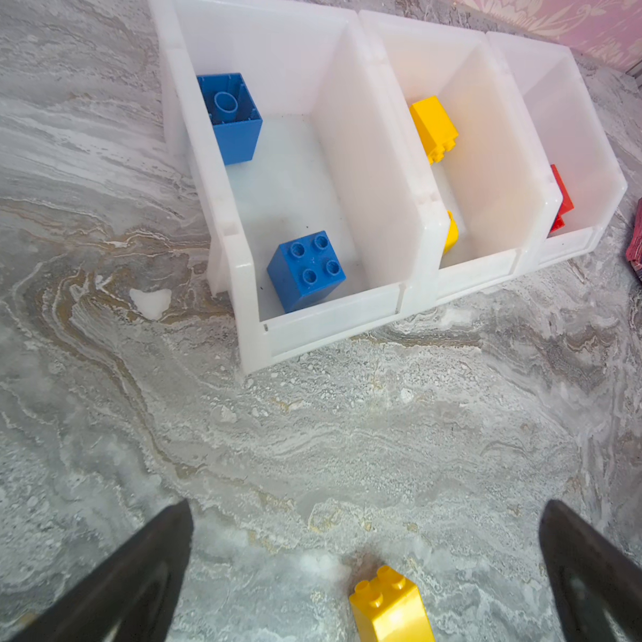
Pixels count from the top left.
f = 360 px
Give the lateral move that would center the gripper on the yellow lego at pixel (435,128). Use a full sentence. Measured left/right from the fingertips, the yellow lego at pixel (435,128) sits 6.2cm to the right.
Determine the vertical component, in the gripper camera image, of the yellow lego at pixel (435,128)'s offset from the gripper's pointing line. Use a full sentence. In the end effector frame, the vertical misalignment between the approach axis and the yellow lego at pixel (435,128) is 8.3cm up.
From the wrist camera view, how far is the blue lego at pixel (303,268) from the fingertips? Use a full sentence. The blue lego at pixel (303,268) is located 14.5cm from the end effector's fingertips.
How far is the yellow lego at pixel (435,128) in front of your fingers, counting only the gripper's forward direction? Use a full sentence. Along the gripper's pointing direction, the yellow lego at pixel (435,128) lies ahead of the fingertips by 27.3cm.
